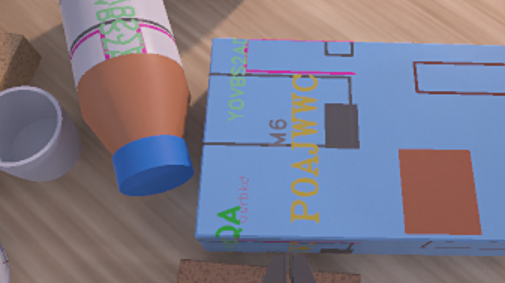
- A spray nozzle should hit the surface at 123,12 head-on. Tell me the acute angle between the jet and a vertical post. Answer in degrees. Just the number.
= 17
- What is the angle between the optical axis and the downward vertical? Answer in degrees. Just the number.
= 23
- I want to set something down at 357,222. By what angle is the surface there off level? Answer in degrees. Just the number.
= 0
